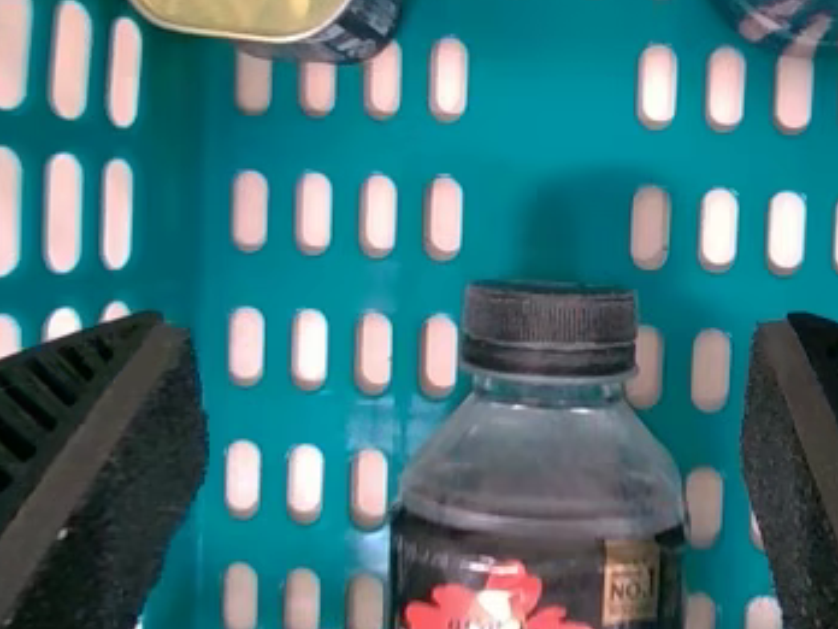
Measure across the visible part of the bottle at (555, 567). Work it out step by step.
Physical span ≈ 6.0 cm
Edges: (390, 563), (677, 571)
Span in the image = sqrt((677 - 390)^2 + (571 - 563)^2) = 287 px
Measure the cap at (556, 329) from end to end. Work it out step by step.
Physical span ≈ 3.9 cm
Edges: (462, 325), (637, 334)
Span in the image = sqrt((637 - 462)^2 + (334 - 325)^2) = 175 px
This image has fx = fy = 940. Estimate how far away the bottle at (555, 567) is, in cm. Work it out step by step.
Depth = focal length * physical span / span in the image = 940 * 6.0 / 287 = 19.7 cm
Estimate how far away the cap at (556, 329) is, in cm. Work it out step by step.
Depth = focal length * physical span / span in the image = 940 * 3.9 / 175 = 20.9 cm
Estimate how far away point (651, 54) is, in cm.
24.9
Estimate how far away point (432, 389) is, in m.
0.26
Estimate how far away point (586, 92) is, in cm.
25.0
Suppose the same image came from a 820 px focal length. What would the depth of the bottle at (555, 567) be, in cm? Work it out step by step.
Depth = focal length * physical span / span in the image = 820 * 6.0 / 287 = 17.1 cm
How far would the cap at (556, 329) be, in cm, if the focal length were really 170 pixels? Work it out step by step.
Depth = focal length * physical span / span in the image = 170 * 3.9 / 175 = 3.8 cm
